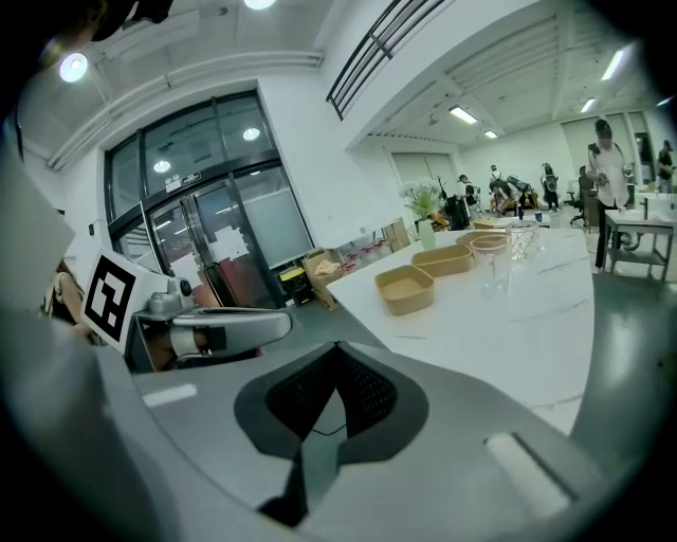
I want to know how far the spot at x=341, y=212 is from the camera. A rough figure will do. -> 280 cm
I want to know how far the spot at x=374, y=157 is from the camera. A rough figure will do. -> 306 cm
I want to know how far the spot at x=470, y=350 is from the camera. A rough figure will do. -> 17 cm
I want to know how far the spot at x=416, y=147 is from the camera. A rough figure will do. -> 359 cm
I want to know how far the spot at x=423, y=139 is from the camera. A rough figure will do. -> 363 cm
I want to know how far the spot at x=410, y=273 is from the camera. A rough figure will do. -> 43 cm
depth from camera for the spot at x=280, y=163
A rough figure will do. -> 259 cm
What's the as-the-crow-flies distance from the spot at x=374, y=157 to the spot at x=341, y=212? A rough figure will do. -> 160 cm
